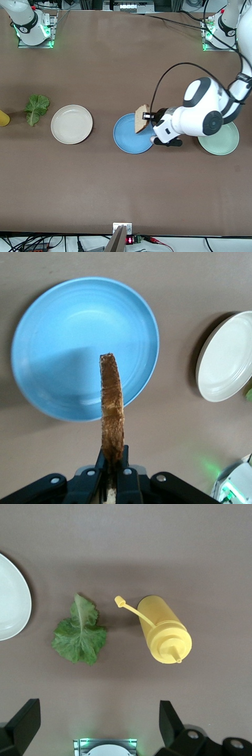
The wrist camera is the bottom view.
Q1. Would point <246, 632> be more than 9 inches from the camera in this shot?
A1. yes

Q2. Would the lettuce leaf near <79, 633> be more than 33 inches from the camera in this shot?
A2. no

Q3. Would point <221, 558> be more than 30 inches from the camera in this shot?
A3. no

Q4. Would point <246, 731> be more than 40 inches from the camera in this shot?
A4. no

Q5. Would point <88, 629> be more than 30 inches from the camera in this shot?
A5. no

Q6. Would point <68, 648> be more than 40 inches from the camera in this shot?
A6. no

